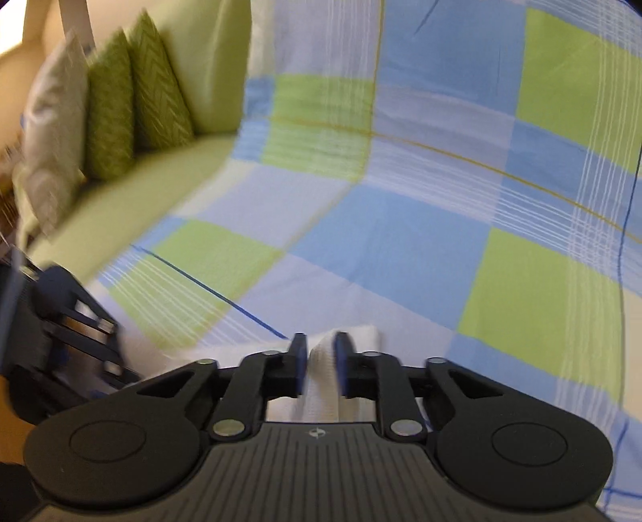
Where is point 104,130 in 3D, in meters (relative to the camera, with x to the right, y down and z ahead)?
(-0.488, -0.317, 0.484)

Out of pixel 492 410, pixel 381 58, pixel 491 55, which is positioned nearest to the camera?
pixel 492 410

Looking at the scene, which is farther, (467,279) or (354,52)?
(354,52)

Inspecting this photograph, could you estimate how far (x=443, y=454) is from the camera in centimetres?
4.6

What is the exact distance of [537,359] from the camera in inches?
6.54

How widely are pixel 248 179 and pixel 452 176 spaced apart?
0.277 meters

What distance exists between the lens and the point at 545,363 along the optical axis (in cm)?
16.2

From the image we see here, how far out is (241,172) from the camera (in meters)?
0.427

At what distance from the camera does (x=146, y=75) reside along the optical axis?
1.592 ft

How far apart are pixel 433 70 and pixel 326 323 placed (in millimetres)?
289

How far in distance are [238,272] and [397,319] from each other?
15.1 cm

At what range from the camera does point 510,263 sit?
231mm

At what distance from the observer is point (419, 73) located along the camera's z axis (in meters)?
0.263

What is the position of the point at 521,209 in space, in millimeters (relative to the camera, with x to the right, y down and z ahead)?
(222, -67, 262)

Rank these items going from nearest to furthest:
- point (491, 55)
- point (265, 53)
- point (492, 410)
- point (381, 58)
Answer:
1. point (492, 410)
2. point (491, 55)
3. point (381, 58)
4. point (265, 53)

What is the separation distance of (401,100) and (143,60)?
59.9 centimetres

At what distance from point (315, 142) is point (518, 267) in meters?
0.296

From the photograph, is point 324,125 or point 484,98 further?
point 324,125

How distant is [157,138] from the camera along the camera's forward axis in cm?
58.6

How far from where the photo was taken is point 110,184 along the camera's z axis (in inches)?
21.79

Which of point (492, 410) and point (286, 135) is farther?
point (286, 135)

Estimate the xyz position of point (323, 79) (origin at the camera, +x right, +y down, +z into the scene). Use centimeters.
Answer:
(0.6, -24.5, 32.3)

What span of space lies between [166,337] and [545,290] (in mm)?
335
